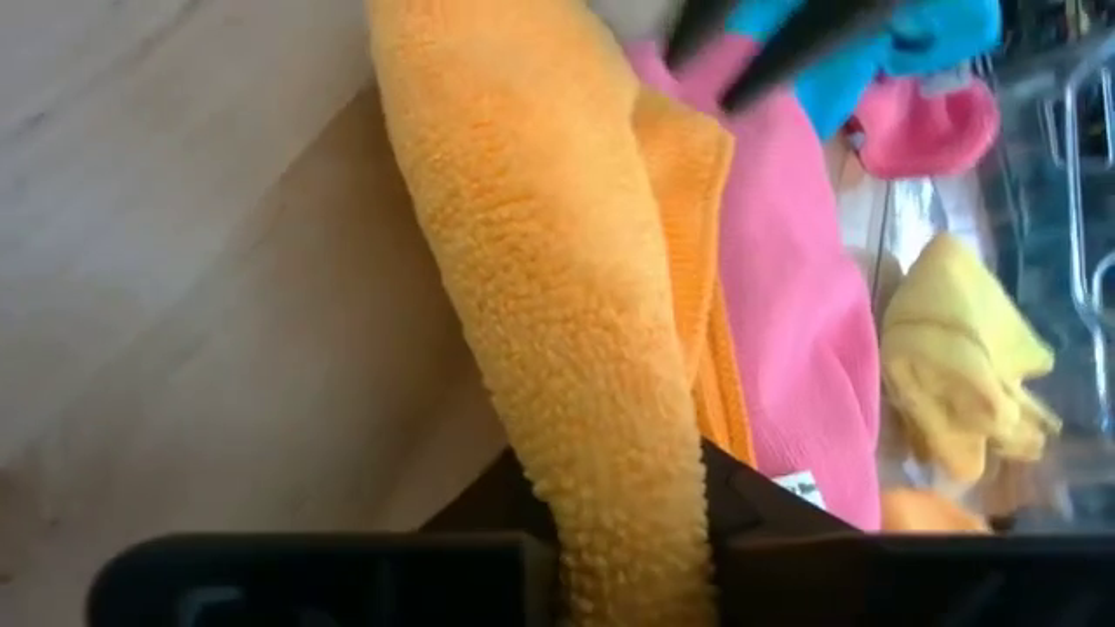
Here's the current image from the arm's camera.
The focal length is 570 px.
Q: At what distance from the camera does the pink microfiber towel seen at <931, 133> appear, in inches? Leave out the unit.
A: 11.7
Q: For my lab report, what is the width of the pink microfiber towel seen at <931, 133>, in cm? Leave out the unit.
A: 4.1
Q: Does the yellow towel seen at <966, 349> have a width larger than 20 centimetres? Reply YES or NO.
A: NO
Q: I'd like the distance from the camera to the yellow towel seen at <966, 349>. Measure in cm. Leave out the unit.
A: 26.7
